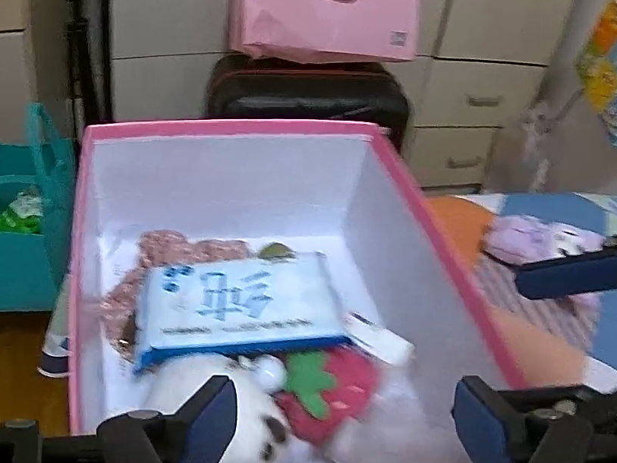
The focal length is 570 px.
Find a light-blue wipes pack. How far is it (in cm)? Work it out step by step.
Location: (243, 311)
Edges: (134, 321), (338, 296)
Size in pixels = √((338 − 134)² + (321 − 296)²) = 206 px
Physical size ≈ 12.2 cm
Distance from the camera = focal length × physical size / size in pixels = 570 × 12.2 / 206 = 33.8 cm
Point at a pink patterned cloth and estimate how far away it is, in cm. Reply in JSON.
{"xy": [174, 250], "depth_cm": 36.2}
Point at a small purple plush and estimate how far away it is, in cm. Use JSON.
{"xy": [539, 243], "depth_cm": 46.6}
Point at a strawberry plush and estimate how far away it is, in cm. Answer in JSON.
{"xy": [334, 387], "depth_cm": 31.8}
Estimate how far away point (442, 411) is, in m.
0.322
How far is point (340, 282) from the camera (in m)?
0.432
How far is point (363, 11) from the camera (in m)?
0.926
